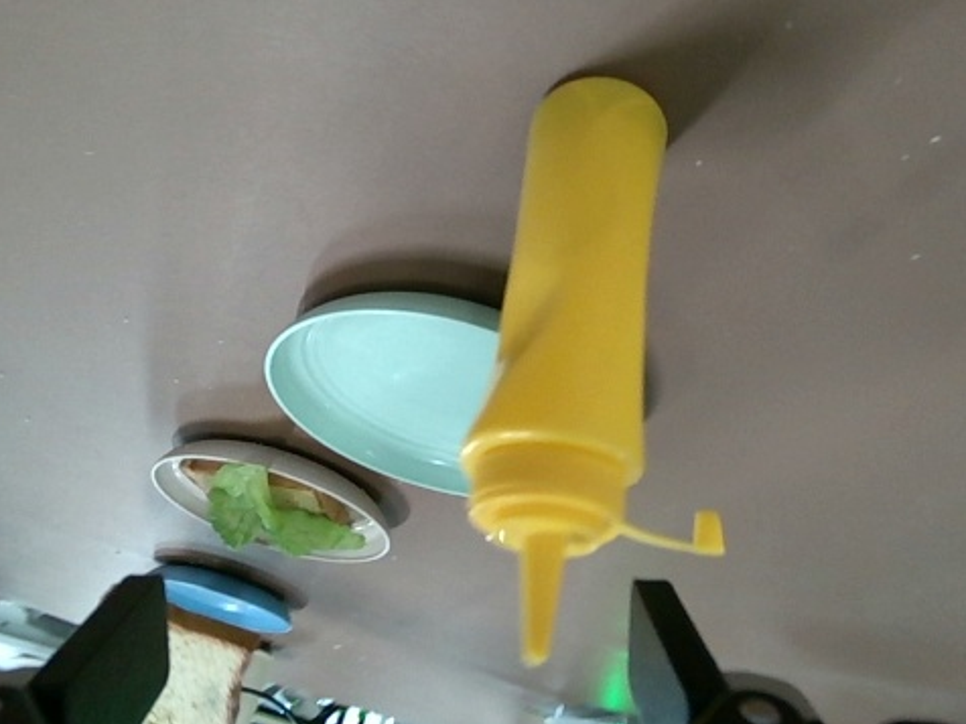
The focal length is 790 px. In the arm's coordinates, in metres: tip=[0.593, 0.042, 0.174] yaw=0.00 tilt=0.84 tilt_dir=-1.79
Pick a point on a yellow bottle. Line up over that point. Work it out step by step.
Yellow bottle: pixel (550, 455)
Going straight down, the gripper lands at: (540, 105)
Error right in the picture ≈ 0.024 m
Error up in the picture ≈ 0.003 m
Picture right, in the arm's axes = (cos(yaw), sin(yaw)) = (cos(0.00), sin(0.00)) = (1.000, 0.000)
Picture up, in the arm's axes = (-sin(yaw), cos(yaw)) = (0.000, 1.000)
Move = error right * picture right + error up * picture up = 0.024 * (1.000, 0.000) + 0.003 * (0.000, 1.000) = (0.024, 0.003) m
Target = tip + move = (0.593, 0.042) + (0.024, 0.003) = (0.617, 0.045) m
Distance to move = sqrt(0.024^2 + 0.003^2) = 0.024 m
Lined up already (within 0.02 m)? 0.024 >= 0.02, so no
